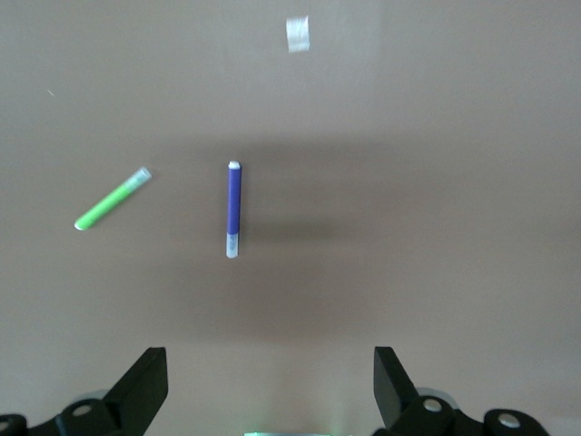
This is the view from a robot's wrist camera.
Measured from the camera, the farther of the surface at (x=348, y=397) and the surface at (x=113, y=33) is the surface at (x=348, y=397).
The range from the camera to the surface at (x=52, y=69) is forty-one centimetres.
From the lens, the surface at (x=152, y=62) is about forty-one centimetres away.
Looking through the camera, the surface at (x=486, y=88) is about forty-one centimetres away.
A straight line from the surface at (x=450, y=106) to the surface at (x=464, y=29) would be eight centimetres long.
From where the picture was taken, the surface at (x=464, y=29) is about thirty-nine centimetres away.
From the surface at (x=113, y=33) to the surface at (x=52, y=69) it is nine centimetres.
